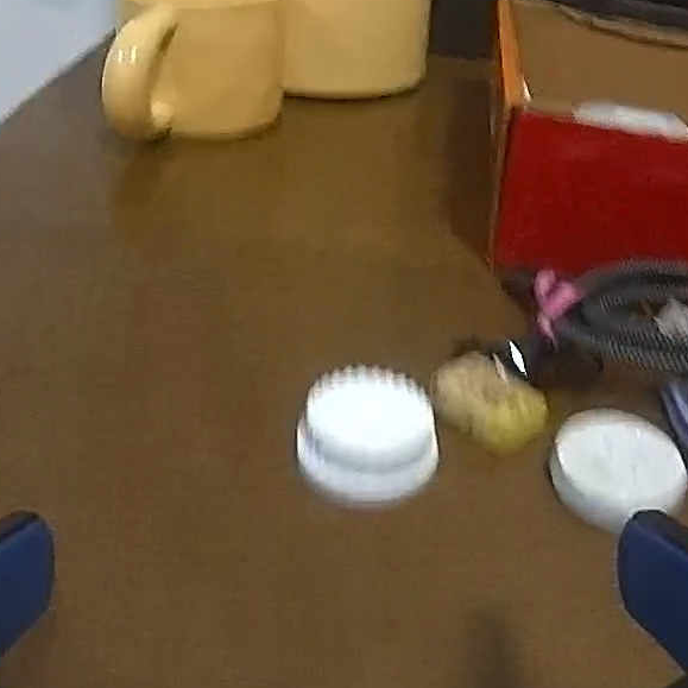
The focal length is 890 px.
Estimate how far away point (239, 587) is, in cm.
21.7
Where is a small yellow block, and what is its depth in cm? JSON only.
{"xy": [491, 406], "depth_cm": 26.8}
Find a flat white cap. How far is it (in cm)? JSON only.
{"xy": [619, 467], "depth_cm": 24.8}
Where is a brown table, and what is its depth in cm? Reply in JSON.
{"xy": [106, 361], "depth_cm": 29.5}
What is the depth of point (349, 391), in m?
0.261
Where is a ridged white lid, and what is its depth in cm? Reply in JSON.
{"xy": [368, 434], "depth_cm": 24.6}
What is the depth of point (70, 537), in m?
0.225
